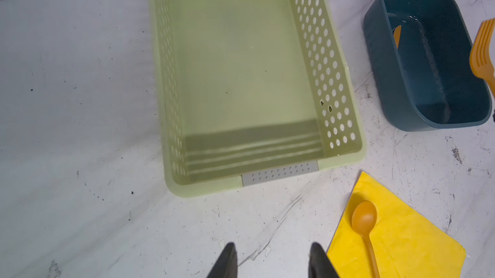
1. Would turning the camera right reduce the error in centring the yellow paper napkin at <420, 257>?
yes
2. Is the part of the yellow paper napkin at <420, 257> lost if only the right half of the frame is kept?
no
